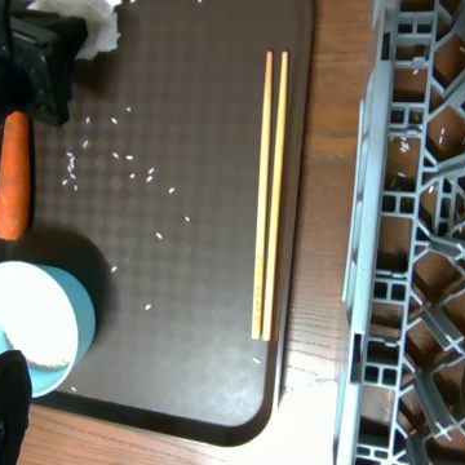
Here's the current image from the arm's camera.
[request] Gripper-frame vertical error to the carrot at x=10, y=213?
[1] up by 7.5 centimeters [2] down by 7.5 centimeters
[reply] [2] down by 7.5 centimeters
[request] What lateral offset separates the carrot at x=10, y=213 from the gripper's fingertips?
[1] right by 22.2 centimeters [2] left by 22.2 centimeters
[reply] [2] left by 22.2 centimeters
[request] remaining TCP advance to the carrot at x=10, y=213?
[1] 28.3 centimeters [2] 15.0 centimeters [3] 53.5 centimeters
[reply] [1] 28.3 centimeters
